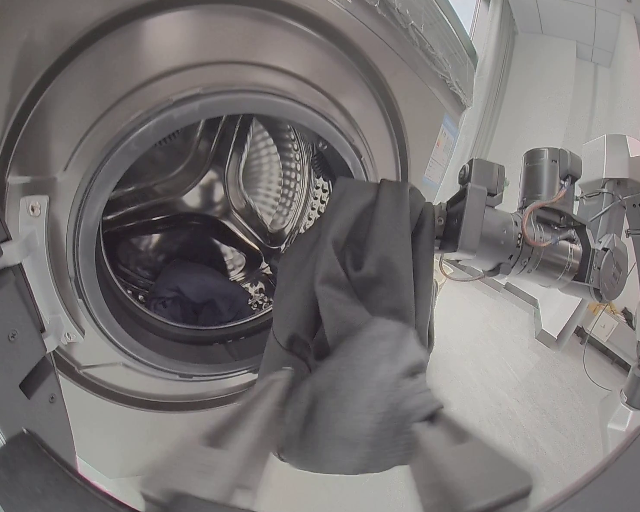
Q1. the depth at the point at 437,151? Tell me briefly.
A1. Relative to the camera, the point at 437,151 sits at a depth of 28.4cm.

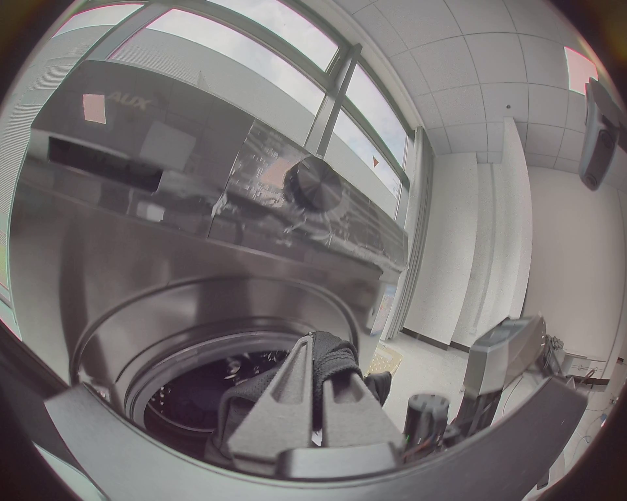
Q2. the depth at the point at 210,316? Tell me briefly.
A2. Relative to the camera, the point at 210,316 sits at a depth of 13.3cm.

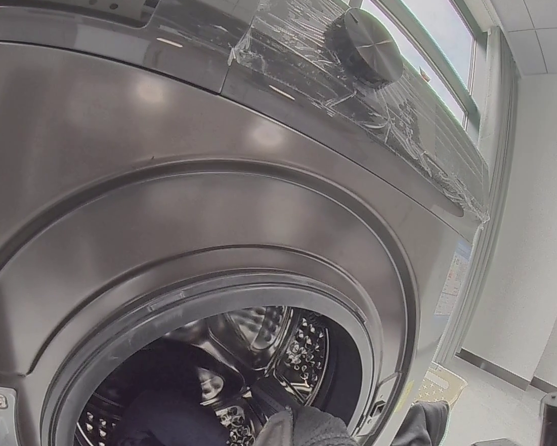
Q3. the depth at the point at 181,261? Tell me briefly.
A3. Relative to the camera, the point at 181,261 sits at a depth of 14.2cm.

